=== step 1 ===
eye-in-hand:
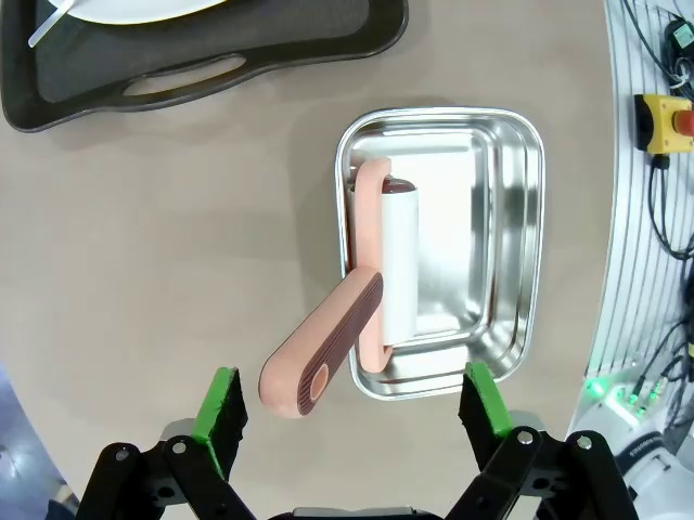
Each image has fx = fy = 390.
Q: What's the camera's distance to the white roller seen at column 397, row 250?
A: 23.0cm
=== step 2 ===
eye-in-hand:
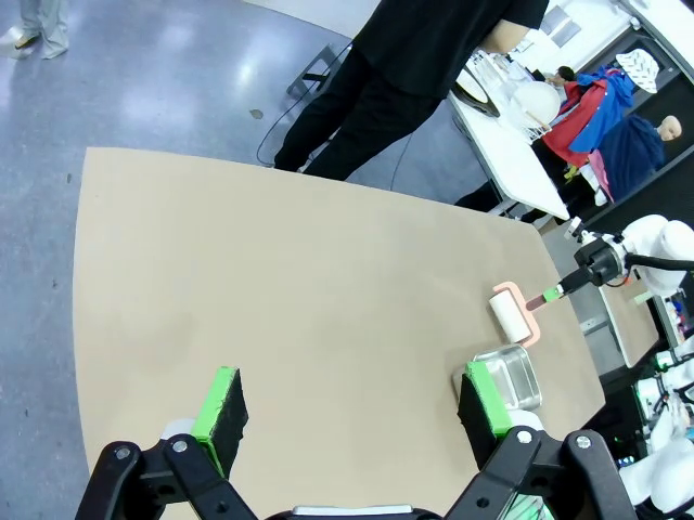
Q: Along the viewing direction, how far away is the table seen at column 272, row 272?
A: 50.6cm
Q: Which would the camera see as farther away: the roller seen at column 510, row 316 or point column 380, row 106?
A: Point column 380, row 106
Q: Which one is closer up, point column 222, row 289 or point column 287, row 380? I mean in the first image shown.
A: Point column 287, row 380
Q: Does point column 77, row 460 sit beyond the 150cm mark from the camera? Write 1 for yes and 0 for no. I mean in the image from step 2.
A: 0
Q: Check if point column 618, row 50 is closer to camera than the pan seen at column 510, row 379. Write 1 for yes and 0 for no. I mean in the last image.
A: 0
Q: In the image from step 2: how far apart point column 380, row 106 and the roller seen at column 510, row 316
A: 74.2cm
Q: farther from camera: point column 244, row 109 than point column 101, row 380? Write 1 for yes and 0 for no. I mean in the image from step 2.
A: 1
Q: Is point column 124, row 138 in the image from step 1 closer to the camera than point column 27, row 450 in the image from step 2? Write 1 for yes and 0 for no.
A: 1
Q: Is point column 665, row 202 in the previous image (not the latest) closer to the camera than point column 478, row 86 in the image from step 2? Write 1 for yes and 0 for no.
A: 1
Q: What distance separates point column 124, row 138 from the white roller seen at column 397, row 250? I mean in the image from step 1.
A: 20.1cm
